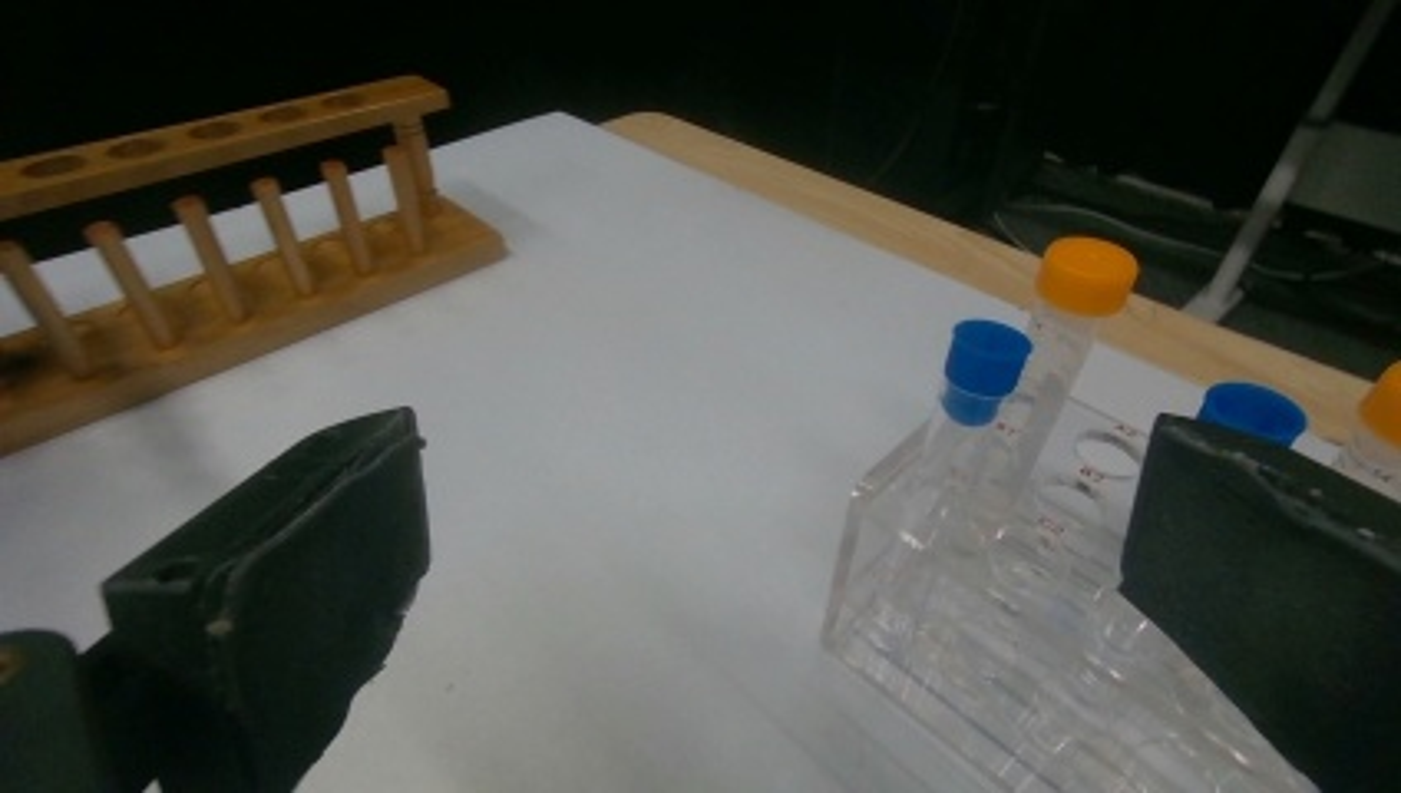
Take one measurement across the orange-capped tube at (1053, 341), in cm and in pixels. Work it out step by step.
Actual size: about 5.6 cm
Opposite edges: (1007, 434), (1103, 242)
Size in the image = sqrt((1103 - 1007)^2 + (434 - 242)^2) = 215 px
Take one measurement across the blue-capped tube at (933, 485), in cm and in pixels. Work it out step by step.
Actual size: about 1.5 cm
Opposite edges: (910, 477), (969, 499)
Size in the image = sqrt((969 - 910)^2 + (499 - 477)^2) = 63 px
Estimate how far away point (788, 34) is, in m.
1.42
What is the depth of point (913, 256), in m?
0.45
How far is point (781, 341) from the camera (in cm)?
34.7
